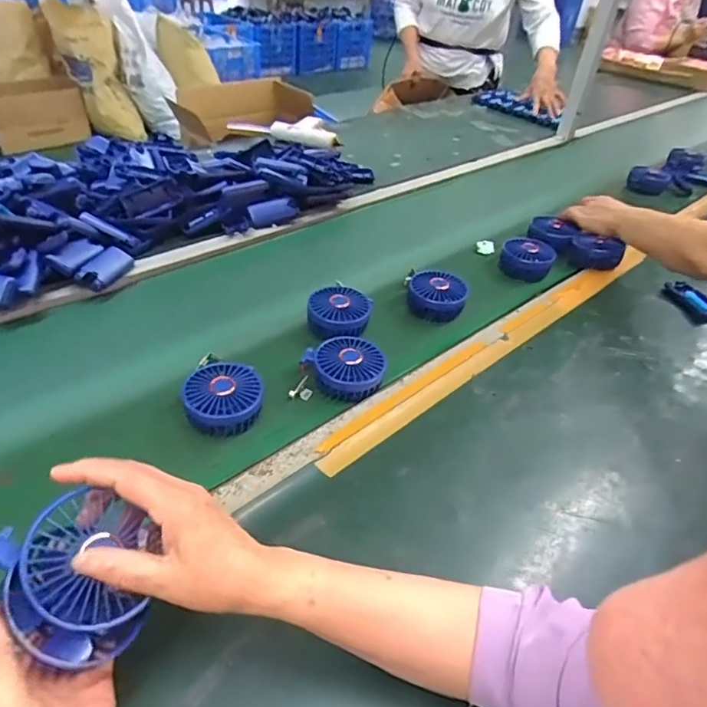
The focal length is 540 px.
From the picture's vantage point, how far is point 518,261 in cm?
88.4

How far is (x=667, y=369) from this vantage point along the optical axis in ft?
2.487

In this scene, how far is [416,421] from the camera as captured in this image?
61.7cm

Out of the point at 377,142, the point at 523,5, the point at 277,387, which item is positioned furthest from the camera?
the point at 523,5

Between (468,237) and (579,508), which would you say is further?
(468,237)

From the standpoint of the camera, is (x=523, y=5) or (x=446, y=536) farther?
(x=523, y=5)

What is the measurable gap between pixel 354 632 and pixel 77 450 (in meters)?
0.353

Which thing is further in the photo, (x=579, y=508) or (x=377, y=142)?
(x=377, y=142)

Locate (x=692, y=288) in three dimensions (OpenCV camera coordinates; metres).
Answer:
(0.547, -0.104, 0.876)

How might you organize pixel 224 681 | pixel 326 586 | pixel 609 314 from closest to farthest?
1. pixel 326 586
2. pixel 224 681
3. pixel 609 314

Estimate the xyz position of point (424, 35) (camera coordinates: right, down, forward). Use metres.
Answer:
(0.217, -0.978, 1.680)

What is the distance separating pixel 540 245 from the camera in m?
0.910

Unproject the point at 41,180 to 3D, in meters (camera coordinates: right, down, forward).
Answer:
(-0.460, -0.254, 0.786)

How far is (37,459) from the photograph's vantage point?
527 millimetres

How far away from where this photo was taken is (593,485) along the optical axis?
0.586 m

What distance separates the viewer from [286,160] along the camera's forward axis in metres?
0.973

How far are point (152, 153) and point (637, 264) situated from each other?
2.826 feet

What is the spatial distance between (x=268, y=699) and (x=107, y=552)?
17.9 centimetres

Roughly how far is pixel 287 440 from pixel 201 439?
97 mm

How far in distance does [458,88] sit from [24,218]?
1387 millimetres

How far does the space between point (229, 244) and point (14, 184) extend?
31.1 centimetres

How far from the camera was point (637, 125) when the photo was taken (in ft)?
5.252

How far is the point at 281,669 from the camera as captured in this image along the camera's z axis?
1.337 ft
